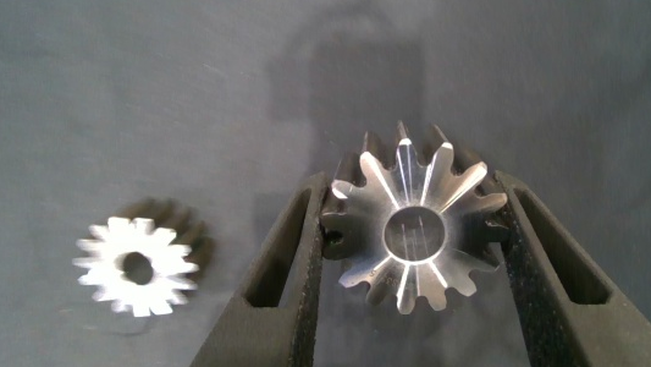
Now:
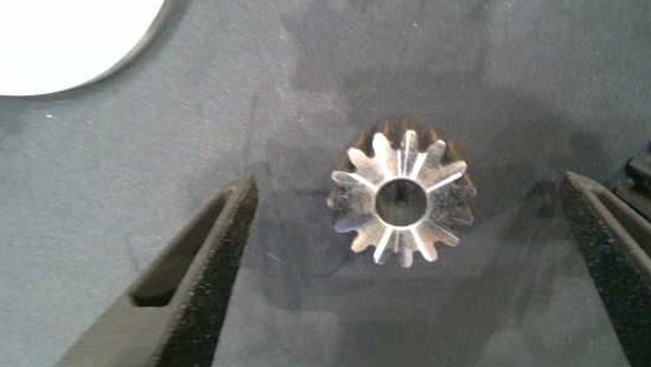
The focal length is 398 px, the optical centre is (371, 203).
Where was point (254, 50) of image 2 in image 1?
[26, 179]
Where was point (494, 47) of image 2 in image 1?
[196, 135]
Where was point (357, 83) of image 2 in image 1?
[110, 184]
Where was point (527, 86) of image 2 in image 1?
[231, 155]
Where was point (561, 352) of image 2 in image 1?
[354, 345]
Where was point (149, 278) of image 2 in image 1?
on the gripper
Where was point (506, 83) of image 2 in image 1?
[216, 157]
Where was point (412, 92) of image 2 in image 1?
[152, 180]
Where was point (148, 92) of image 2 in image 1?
out of view
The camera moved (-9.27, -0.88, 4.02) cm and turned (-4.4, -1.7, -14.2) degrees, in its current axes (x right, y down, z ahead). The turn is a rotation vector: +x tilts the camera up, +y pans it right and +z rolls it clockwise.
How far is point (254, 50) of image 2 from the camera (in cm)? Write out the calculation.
Same point in image 1: (26, 179)
Lens distortion: small
With the camera's turn undone = (26, 179) rotated by (4.4, 1.7, 14.2) degrees = (61, 67)
Disparity in x = 61 - 254 = -193 px
Pixels from centre = 61 - 371 = -310 px
Depth = (focal length * move right - pixels from centre * move ahead) / disparity = (398 * (-9.27) - (-310) * 4.02) / (-193) = (-3689.46 - (-1246.2)) / (-193) = -2443.26 / (-193) = 12.7 cm
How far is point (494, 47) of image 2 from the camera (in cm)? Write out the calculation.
Same point in image 1: (196, 135)
Lens distortion: small
With the camera's turn undone = (196, 135) rotated by (4.4, 1.7, 14.2) degrees = (232, 64)
Disparity in x = 232 - 494 = -262 px
Pixels from centre = 232 - 371 = -139 px
Depth = (focal length * move right - pixels from centre * move ahead) / disparity = (398 * (-9.27) - (-139) * 4.02) / (-262) = (-3689.46 - (-558.78)) / (-262) = -3130.68 / (-262) = 11.9 cm
